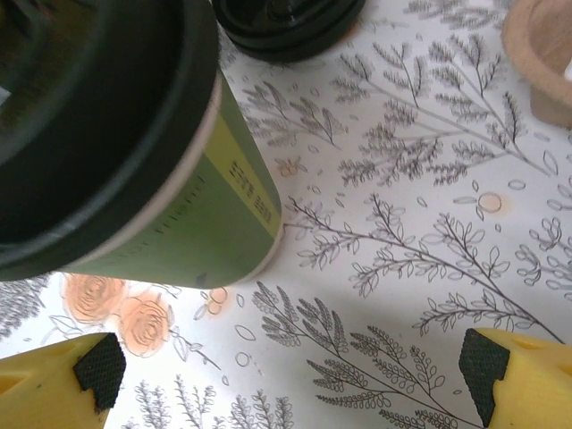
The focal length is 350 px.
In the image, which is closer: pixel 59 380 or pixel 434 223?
pixel 59 380

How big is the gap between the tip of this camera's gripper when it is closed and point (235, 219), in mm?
41

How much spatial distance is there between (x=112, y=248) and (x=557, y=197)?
16.6 centimetres

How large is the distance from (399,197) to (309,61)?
10.1 cm

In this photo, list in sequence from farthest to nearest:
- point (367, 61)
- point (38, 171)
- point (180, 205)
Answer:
point (367, 61), point (180, 205), point (38, 171)

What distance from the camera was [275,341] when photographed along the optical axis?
0.155 m

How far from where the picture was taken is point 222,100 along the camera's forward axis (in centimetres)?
8.4

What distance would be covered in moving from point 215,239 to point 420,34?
16.7 centimetres

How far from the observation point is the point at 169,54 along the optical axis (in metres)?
0.071

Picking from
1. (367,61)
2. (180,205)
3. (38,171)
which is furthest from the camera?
(367,61)

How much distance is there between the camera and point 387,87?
186mm

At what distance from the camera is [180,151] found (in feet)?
0.232

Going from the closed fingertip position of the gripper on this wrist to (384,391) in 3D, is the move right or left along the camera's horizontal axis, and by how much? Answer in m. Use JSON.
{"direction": "right", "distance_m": 0.037}

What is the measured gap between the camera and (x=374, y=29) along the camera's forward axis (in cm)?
20.2

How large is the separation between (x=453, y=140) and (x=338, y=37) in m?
0.084

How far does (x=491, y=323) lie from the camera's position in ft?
0.442

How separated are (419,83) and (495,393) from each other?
0.150 metres

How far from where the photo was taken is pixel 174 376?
0.161 metres

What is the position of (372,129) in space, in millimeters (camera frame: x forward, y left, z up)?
(179, -43, 44)

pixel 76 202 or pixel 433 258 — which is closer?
pixel 76 202

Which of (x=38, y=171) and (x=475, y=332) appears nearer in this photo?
(x=38, y=171)

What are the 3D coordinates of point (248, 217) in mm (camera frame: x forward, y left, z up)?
(116, 13, -1)

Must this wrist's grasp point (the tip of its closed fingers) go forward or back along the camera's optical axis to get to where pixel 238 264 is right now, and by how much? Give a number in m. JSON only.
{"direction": "forward", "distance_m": 0.040}

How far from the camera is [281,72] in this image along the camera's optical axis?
0.209m

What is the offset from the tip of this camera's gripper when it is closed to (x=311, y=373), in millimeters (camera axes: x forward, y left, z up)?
(53, -8, -31)

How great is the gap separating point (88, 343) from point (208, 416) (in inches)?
3.60

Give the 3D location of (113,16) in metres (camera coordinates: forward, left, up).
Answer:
(0.061, 0.031, 0.035)
